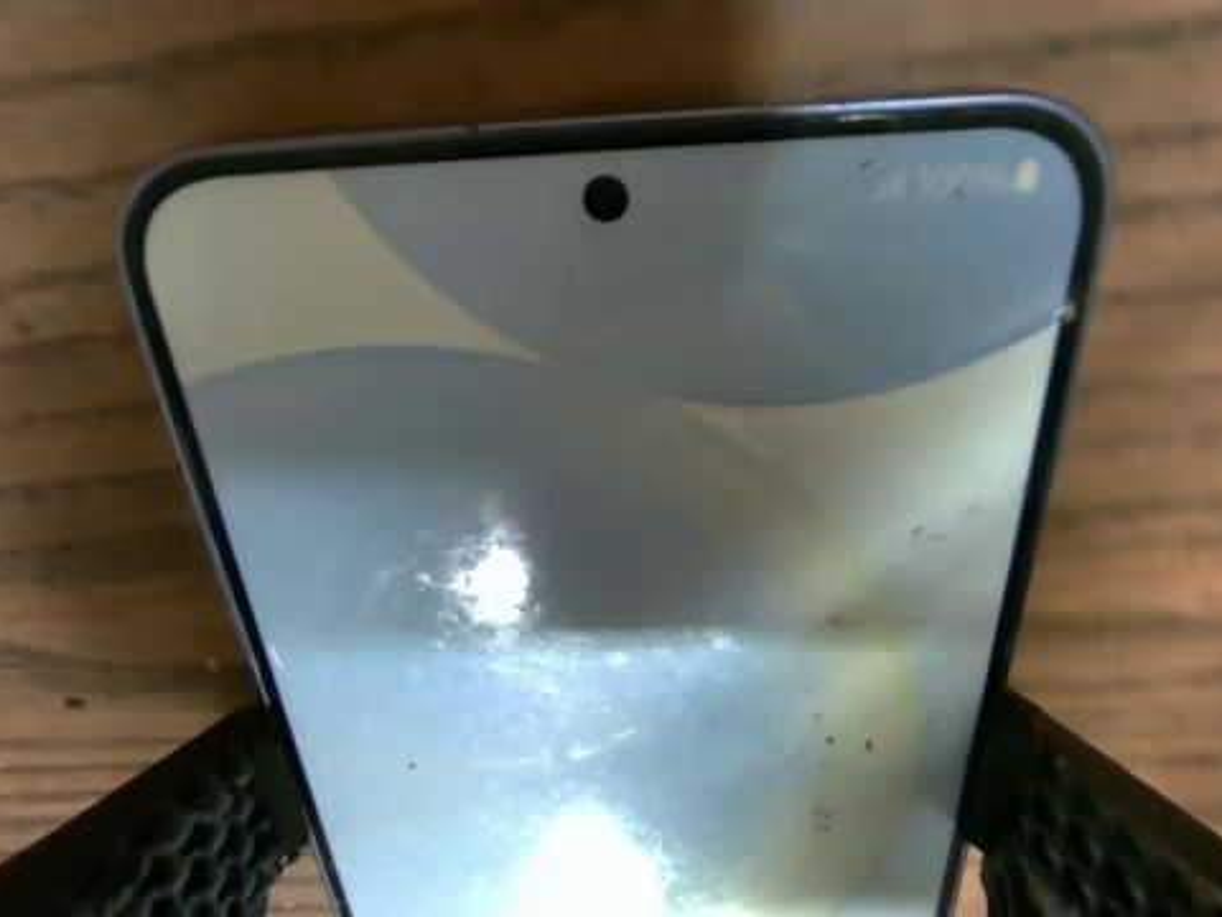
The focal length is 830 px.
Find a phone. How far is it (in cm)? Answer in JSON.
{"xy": [614, 373], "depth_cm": 6.9}
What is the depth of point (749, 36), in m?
0.063
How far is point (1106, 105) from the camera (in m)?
0.066
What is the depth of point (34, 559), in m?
0.083
